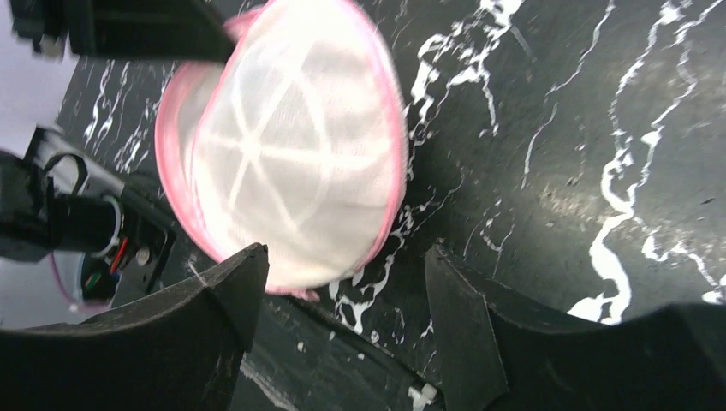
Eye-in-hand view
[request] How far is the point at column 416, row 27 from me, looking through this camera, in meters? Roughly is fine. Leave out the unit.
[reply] 0.28
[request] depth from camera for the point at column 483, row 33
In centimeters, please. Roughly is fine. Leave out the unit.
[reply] 25
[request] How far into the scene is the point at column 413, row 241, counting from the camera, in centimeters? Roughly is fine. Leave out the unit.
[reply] 25
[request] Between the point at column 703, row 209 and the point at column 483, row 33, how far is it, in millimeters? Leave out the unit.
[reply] 161
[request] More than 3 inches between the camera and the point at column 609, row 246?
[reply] yes
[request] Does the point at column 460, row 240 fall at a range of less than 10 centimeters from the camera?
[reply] no
